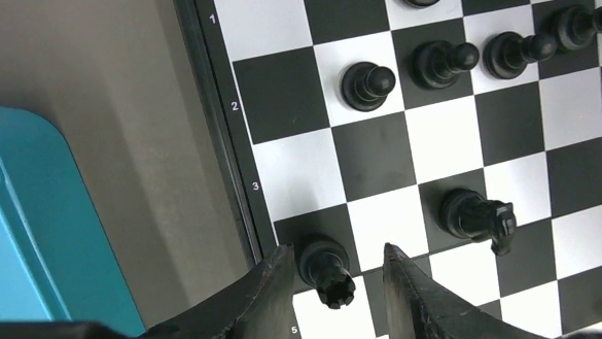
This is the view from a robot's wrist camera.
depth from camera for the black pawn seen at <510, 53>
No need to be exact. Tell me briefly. About 18 centimetres from the camera.
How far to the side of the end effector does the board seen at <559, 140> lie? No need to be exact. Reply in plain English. 11 centimetres right to line up with the board seen at <559, 140>.
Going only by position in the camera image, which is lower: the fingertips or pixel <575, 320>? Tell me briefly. Pixel <575, 320> is lower in the camera image.
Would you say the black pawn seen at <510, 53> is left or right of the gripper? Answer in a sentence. That's right.
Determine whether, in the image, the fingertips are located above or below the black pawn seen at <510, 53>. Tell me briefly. The fingertips appear below the black pawn seen at <510, 53> in the image.
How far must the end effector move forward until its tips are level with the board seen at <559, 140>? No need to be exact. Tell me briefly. 8 centimetres in the pointing direction.
